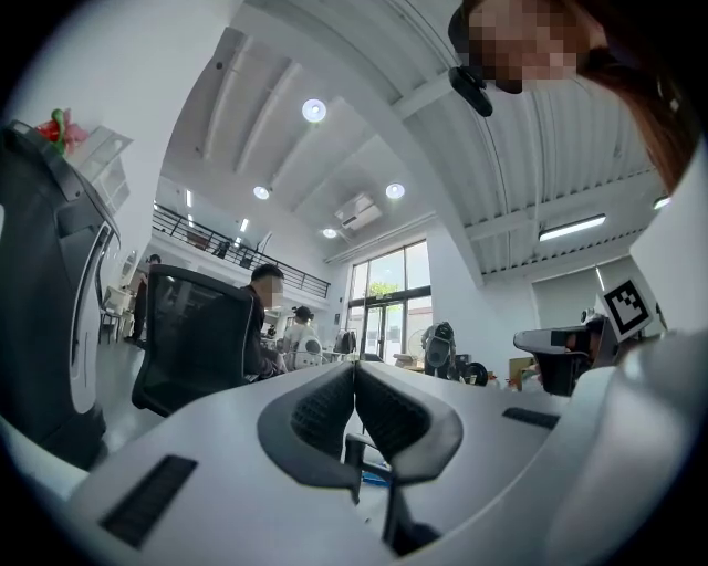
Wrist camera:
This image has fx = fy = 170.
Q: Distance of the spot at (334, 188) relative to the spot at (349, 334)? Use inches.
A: 204.6 inches.
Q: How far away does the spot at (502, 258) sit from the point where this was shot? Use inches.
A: 115.1 inches.
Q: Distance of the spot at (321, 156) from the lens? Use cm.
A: 456.0 centimeters.
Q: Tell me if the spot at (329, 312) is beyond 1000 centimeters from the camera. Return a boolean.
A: False
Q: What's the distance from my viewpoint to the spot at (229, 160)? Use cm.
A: 451.4 centimeters.
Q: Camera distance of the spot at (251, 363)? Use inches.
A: 26.0 inches.
